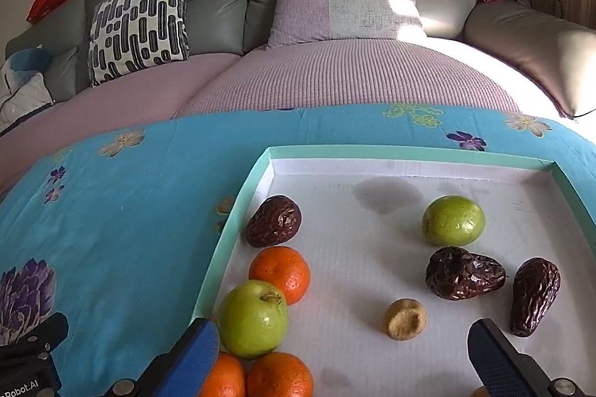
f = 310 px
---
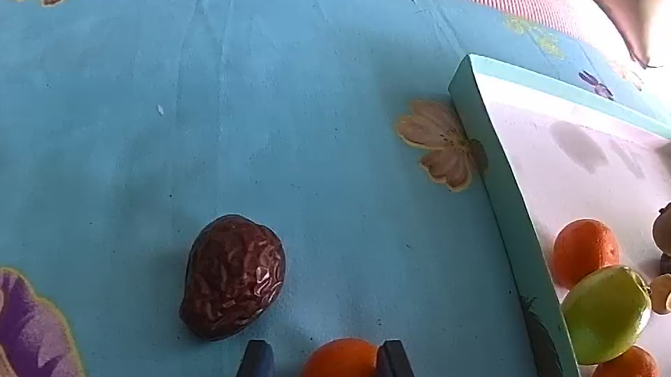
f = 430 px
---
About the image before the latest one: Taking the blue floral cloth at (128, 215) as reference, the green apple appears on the right side in the photo.
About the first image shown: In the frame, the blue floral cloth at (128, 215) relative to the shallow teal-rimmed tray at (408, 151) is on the left.
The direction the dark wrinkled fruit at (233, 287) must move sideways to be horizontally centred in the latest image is right.
